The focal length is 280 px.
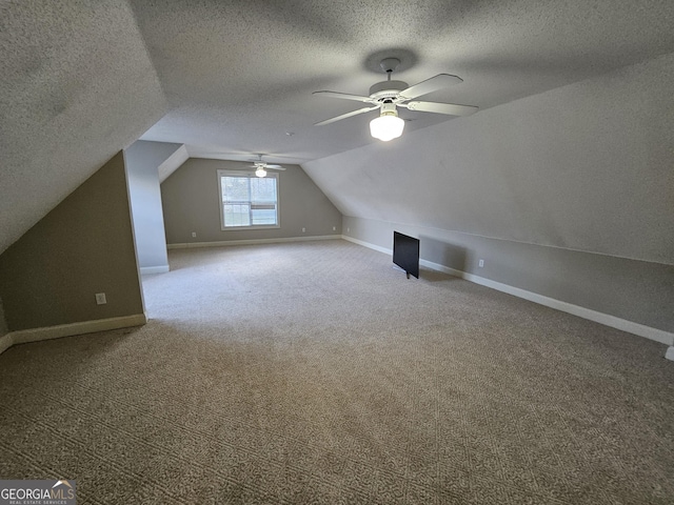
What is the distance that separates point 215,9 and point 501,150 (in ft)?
9.15

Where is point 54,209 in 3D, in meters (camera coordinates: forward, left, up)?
(2.55, 2.59, 0.39)

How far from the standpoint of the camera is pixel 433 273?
500 centimetres

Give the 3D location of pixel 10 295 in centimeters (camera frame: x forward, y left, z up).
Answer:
(252, 295, -38)

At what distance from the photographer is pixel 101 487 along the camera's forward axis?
4.30 ft

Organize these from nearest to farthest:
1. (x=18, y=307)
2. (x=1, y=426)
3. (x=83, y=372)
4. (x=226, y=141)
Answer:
(x=1, y=426) < (x=83, y=372) < (x=18, y=307) < (x=226, y=141)

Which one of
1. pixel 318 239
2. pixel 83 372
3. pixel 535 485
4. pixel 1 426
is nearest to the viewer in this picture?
pixel 535 485

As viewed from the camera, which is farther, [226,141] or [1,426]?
[226,141]

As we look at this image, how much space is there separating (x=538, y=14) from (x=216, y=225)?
7110mm

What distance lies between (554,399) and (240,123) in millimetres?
3881

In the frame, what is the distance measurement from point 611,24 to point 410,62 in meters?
0.98

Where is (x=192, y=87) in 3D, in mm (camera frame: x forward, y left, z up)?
(2221, 1154, 1313)

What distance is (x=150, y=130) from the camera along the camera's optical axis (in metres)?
3.65

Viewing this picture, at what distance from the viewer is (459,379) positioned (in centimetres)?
212

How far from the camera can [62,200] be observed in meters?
2.55

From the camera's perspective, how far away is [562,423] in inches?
67.0

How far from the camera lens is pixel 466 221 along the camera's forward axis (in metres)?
4.34

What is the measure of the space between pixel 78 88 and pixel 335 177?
5.11 m

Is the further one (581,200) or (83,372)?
(581,200)

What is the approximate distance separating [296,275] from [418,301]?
84.5 inches

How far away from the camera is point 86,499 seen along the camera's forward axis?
126 centimetres

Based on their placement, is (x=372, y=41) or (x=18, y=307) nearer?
(x=372, y=41)

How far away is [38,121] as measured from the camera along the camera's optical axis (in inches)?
53.9
